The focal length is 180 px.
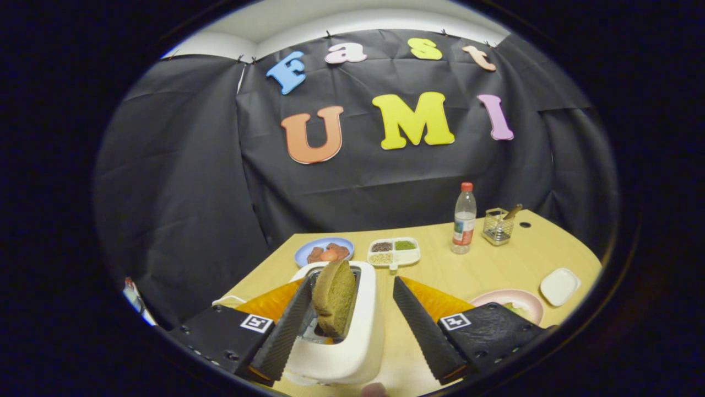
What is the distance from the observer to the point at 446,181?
75.9 cm

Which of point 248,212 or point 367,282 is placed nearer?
point 367,282

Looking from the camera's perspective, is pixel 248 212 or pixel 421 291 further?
pixel 248 212

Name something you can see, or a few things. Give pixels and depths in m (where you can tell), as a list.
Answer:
- white toaster [361,334]
- table [484,264]: 0.357 m
- bottle [464,219]: 0.421 m
- pink plate [506,297]

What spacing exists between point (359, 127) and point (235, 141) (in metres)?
0.627

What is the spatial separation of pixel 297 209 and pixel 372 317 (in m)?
0.772

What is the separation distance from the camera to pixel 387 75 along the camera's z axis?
2.169ft

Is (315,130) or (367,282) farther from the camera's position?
(315,130)

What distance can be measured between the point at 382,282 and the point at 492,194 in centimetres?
78.7

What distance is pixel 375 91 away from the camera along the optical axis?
696 mm

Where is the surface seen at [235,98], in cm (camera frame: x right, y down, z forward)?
(-66.5, -63.7, 61.7)

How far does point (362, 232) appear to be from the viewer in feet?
2.517

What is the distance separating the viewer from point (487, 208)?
0.760m

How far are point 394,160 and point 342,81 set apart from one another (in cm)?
54.6

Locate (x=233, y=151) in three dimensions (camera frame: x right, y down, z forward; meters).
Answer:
(-0.612, -0.280, 0.679)

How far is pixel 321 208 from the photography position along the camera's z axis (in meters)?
0.834

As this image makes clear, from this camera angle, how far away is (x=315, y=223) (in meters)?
0.854

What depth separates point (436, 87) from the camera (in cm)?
64.7
